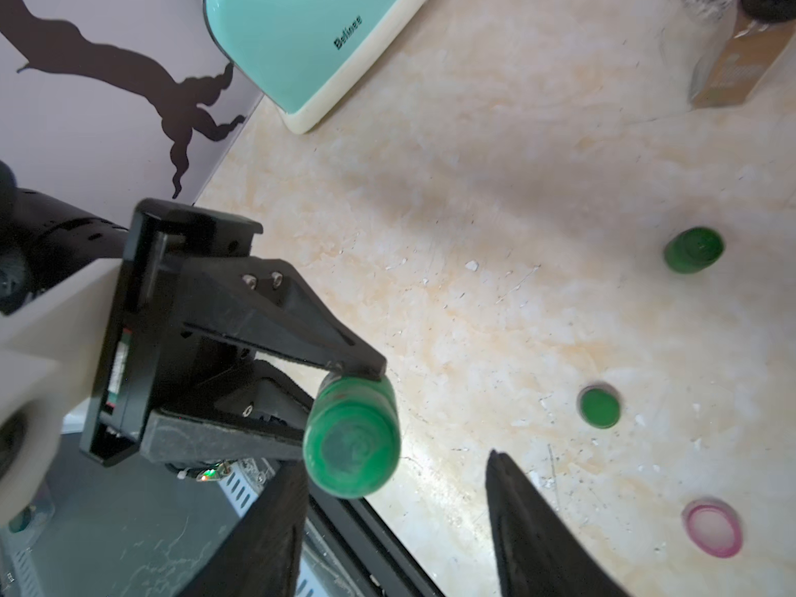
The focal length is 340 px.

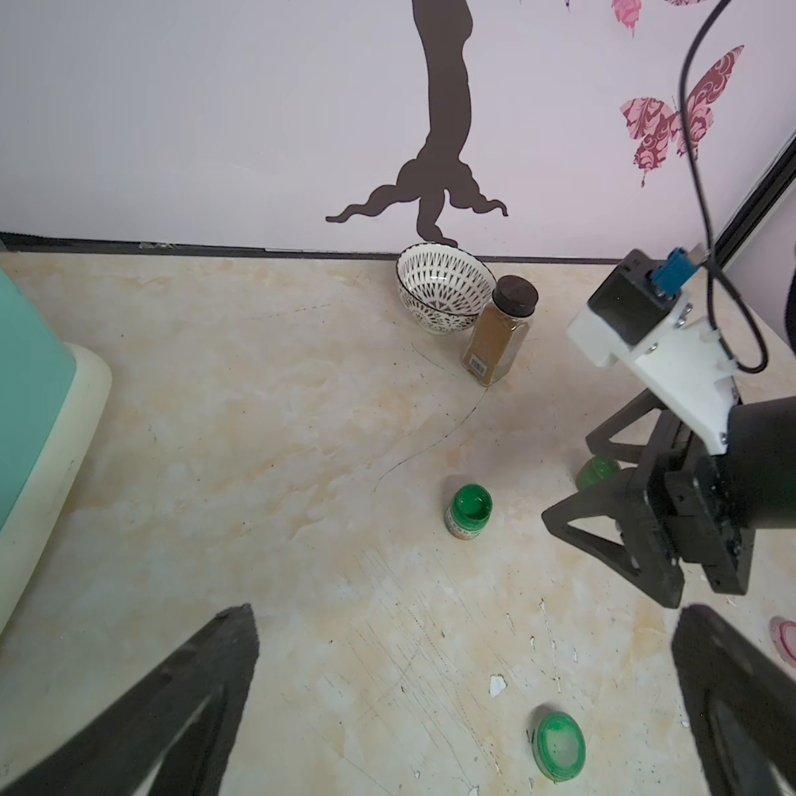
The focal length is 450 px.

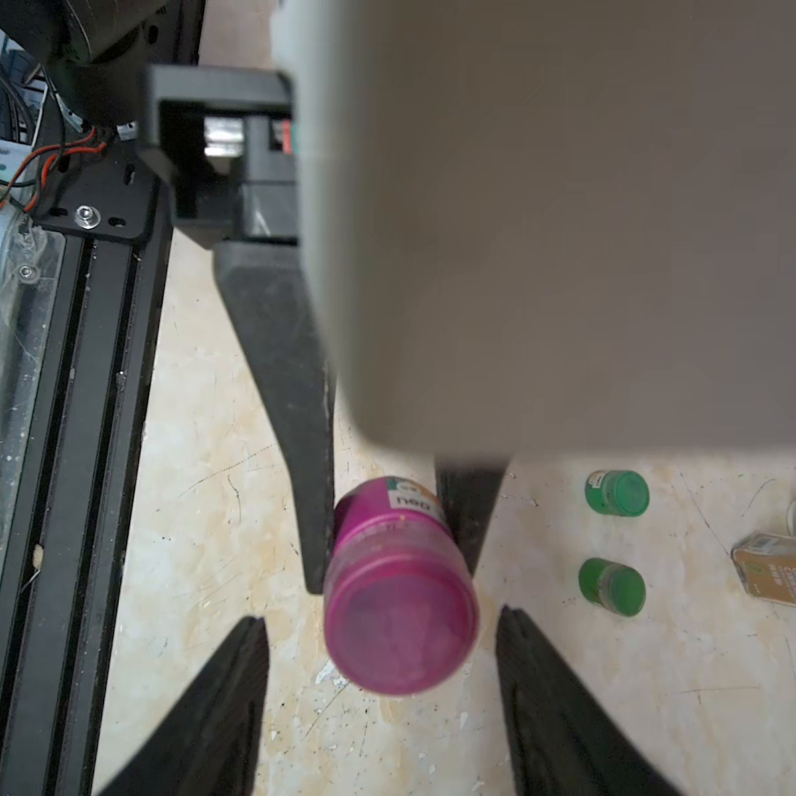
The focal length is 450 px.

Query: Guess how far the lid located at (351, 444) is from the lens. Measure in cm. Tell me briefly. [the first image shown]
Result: I'd say 11.7cm.
